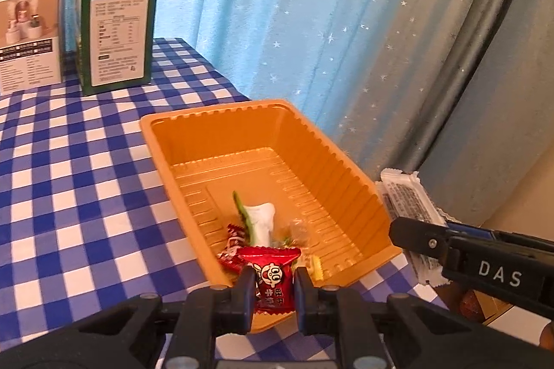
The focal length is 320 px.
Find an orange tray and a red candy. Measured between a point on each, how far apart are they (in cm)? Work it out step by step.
Orange tray: pixel (259, 149), depth ≈ 45.5 cm
Red candy: pixel (271, 264), depth ≈ 14.7 cm
Difference across the image ≈ 10.0 cm
Depth difference = 45.5 - 14.7 = 30.8 cm
Distance = sqrt(difference across the image^2 + depth difference^2) = sqrt(10.0^2 + 30.8^2) = 32.4 cm
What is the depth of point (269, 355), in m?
0.255
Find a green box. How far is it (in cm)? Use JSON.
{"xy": [114, 4], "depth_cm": 37.7}
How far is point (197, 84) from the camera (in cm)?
55.1
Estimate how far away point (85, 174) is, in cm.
34.4
